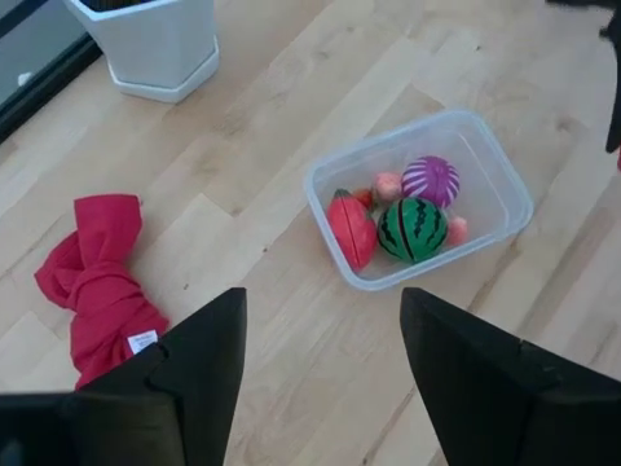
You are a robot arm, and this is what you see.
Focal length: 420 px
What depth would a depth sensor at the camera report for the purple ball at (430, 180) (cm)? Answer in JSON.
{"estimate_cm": 40.5}
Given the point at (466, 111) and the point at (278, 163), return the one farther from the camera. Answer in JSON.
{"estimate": "point at (278, 163)"}
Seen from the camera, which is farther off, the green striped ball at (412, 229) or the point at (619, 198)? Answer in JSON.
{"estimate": "point at (619, 198)"}
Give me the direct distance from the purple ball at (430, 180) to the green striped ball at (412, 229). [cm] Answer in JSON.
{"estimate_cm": 6.4}
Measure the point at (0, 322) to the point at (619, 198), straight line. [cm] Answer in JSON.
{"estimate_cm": 63.9}
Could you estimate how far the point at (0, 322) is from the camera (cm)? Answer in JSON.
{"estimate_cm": 38.2}
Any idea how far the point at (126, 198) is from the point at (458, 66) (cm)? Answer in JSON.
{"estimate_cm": 39.7}
